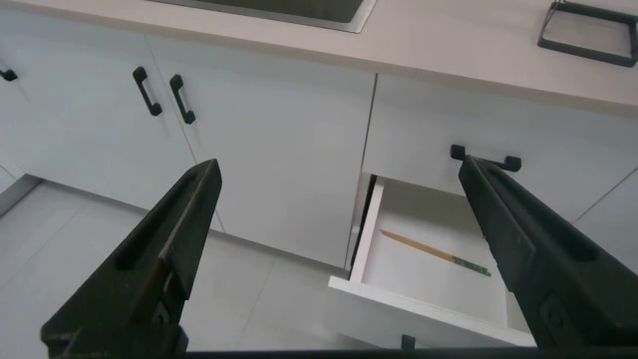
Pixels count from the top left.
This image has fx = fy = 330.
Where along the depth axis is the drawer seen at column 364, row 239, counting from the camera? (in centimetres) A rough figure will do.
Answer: About 57 cm
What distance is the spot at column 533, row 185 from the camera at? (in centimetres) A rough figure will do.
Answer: About 52 cm
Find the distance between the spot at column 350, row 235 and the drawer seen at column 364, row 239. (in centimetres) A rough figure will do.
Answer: About 23 cm
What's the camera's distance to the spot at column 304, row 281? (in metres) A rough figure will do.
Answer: About 1.02 m
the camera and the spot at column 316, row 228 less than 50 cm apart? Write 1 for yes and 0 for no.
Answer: 0
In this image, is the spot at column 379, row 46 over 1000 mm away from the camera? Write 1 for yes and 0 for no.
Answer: 0
